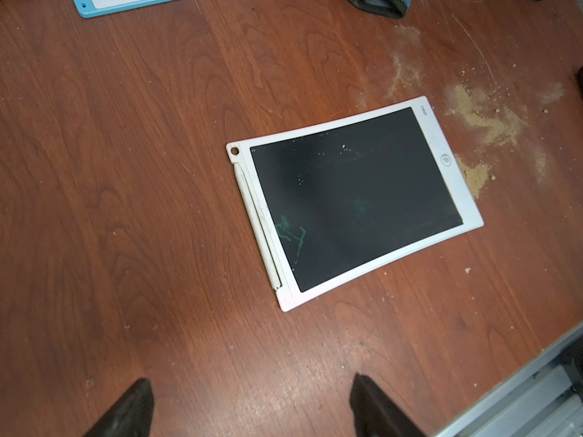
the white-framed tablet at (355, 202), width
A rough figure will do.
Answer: ~15 cm
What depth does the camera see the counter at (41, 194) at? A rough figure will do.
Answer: ~23 cm
